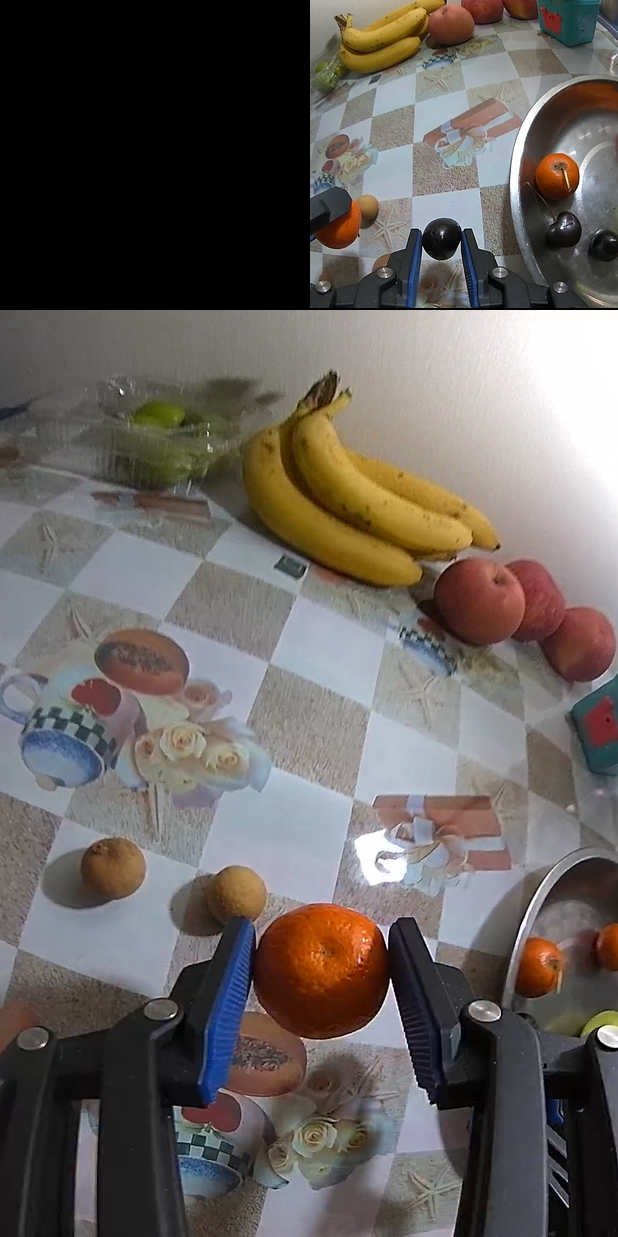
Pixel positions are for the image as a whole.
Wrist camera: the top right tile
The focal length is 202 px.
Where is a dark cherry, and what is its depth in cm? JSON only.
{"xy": [441, 242], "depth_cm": 11.6}
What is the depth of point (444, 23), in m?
0.224
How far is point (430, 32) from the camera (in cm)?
24.9
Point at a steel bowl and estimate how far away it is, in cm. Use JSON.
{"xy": [519, 167], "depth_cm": 13.9}
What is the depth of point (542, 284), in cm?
10.7
